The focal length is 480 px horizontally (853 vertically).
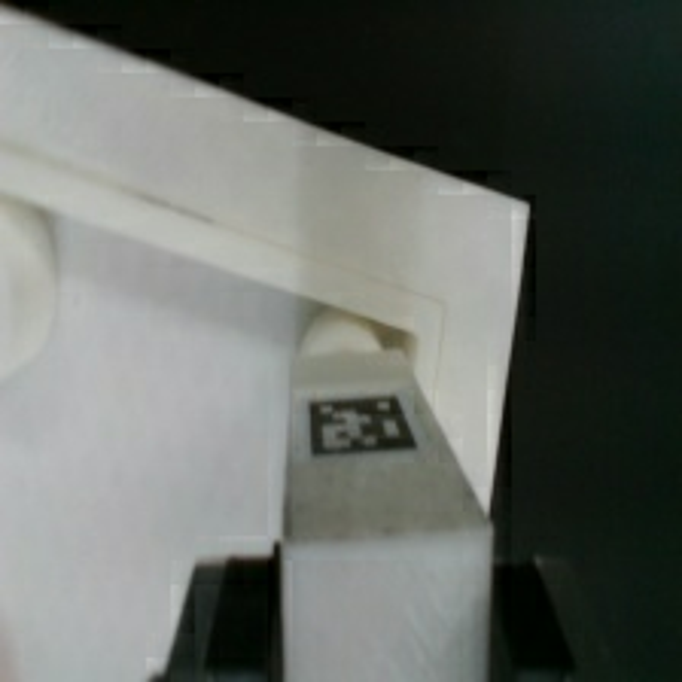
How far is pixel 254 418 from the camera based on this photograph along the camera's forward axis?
0.171 metres

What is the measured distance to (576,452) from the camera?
17.6 centimetres

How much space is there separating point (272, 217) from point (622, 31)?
0.124 m

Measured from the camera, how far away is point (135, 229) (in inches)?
5.46

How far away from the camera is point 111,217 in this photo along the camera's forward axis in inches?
5.45

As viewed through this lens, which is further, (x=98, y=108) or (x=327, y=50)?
(x=327, y=50)

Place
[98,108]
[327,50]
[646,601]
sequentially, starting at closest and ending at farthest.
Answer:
[98,108] → [327,50] → [646,601]

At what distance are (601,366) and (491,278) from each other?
0.061 metres

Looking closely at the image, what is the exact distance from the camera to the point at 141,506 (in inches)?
6.80

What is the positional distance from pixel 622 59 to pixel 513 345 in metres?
0.065

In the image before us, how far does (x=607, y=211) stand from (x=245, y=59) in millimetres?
128

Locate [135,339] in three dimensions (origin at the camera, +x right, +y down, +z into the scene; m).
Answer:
(-0.073, 0.001, 0.167)

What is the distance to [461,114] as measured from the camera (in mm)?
164

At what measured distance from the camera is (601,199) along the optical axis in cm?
16.8

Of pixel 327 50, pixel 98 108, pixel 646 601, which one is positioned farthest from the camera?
pixel 646 601

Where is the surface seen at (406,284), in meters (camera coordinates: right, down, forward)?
(0.018, -0.008, 0.141)

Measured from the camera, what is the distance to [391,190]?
0.138 metres

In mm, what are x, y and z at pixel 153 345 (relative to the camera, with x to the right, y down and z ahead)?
(-67, 2, 167)

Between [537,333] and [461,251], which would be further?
[537,333]

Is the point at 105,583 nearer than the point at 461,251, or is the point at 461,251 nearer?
the point at 461,251

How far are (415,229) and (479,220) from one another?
19 mm

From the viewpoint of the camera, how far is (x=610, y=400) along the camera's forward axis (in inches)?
6.87
